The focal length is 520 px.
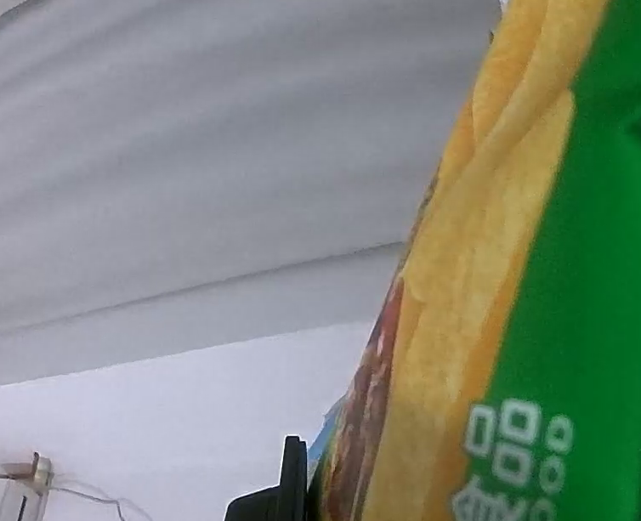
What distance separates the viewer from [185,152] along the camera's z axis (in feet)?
3.995

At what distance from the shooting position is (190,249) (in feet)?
4.588

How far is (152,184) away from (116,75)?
0.300 m

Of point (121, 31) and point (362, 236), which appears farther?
point (362, 236)

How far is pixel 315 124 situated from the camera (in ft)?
3.819

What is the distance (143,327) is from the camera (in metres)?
1.460

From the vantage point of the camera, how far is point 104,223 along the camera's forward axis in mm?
1354

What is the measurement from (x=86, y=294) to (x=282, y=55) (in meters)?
0.953

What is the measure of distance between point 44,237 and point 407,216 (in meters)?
1.024

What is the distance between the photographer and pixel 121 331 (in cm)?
147.7

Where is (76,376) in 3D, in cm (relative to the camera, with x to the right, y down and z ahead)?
(-73.8, 33.2, 143.0)

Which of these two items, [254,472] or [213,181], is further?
[254,472]

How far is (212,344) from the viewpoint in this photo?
4.397 feet

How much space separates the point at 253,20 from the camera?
3.352 feet

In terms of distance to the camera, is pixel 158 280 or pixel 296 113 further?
pixel 158 280

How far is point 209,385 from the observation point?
4.649 feet

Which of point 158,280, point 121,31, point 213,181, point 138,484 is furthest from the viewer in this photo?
point 138,484

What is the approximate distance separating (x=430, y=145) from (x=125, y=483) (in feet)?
5.433

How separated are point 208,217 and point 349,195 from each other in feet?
1.199

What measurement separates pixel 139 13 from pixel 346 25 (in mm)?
444

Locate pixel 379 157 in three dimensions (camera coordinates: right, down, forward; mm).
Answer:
(137, -241, 1204)

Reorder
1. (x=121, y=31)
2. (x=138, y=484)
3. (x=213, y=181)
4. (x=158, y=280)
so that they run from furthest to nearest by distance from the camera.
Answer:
(x=138, y=484) → (x=158, y=280) → (x=213, y=181) → (x=121, y=31)

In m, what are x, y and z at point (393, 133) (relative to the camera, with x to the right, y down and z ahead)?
(0.164, -0.290, 1.165)
